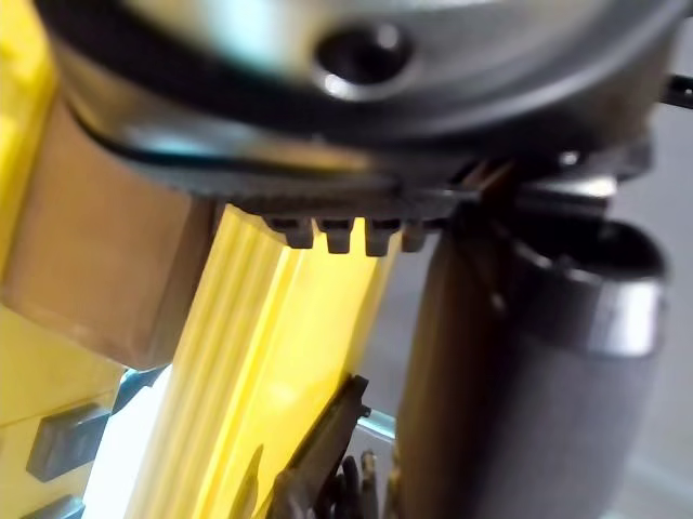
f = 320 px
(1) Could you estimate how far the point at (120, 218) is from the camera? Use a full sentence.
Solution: Measured from the camera, the point at (120, 218) is 0.396 m away.
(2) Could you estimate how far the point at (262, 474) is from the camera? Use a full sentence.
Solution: Measured from the camera, the point at (262, 474) is 0.254 m away.
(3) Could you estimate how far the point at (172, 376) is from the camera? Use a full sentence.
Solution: Measured from the camera, the point at (172, 376) is 0.166 m away.
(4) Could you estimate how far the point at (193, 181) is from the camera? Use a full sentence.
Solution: Measured from the camera, the point at (193, 181) is 0.062 m away.
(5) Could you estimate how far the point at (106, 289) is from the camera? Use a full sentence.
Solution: Measured from the camera, the point at (106, 289) is 0.406 m away.
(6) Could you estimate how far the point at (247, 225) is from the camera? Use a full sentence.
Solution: Measured from the camera, the point at (247, 225) is 0.155 m away.
